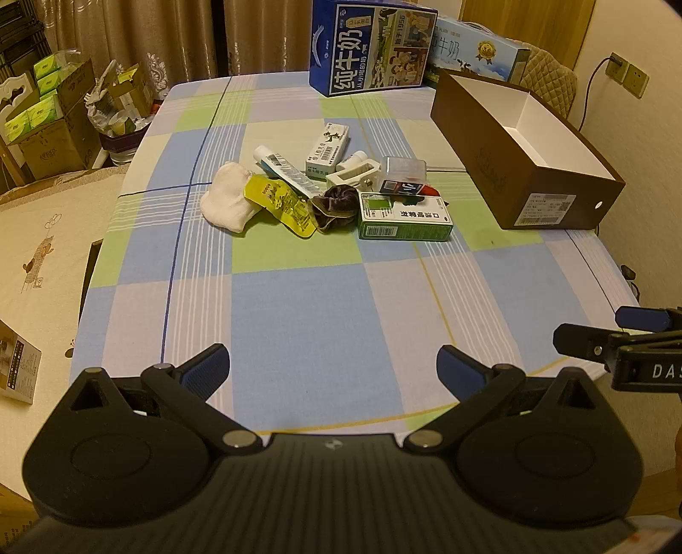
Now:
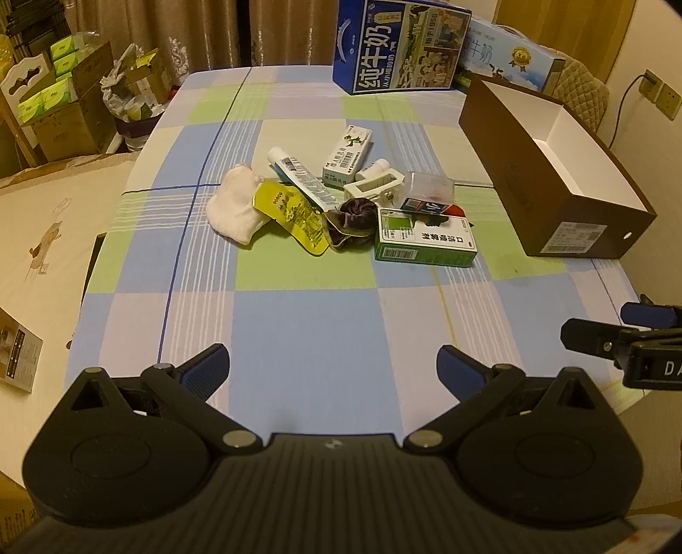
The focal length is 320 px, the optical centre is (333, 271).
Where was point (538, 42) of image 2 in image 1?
[504, 35]
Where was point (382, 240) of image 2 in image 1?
[364, 219]
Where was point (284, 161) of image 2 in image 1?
[269, 157]
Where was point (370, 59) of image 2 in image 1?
[343, 61]
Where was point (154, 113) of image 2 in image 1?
[137, 127]
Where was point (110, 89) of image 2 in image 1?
[94, 105]
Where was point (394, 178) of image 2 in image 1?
[372, 166]
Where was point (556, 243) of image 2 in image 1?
[528, 215]
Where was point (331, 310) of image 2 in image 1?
[322, 284]
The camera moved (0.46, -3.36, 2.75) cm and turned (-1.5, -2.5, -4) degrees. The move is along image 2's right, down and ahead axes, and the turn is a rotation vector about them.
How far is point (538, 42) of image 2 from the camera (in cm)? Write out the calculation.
Same point in image 1: (504, 35)
Lens distortion: too large to triangulate
Depth: about 57.5 cm
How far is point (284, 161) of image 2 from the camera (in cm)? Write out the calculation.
Same point in image 1: (269, 157)
Lens distortion: too large to triangulate
Depth: about 40.1 cm
